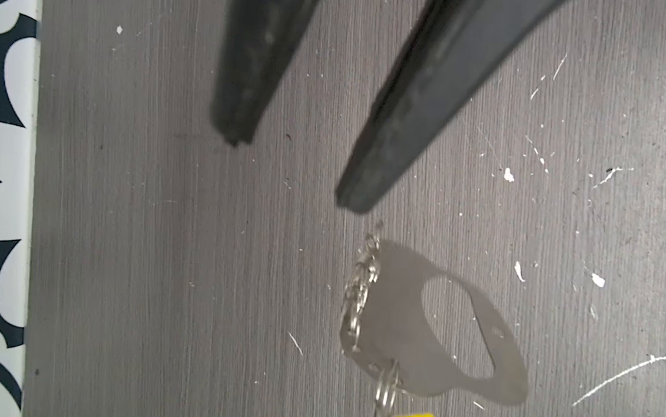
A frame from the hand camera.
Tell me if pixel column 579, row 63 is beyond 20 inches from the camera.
nope

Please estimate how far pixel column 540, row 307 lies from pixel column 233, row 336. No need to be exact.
The distance is about 29 centimetres.

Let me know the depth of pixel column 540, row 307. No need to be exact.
Approximately 30 centimetres.

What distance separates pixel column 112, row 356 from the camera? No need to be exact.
Roughly 46 centimetres.

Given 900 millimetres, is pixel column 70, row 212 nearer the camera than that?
yep

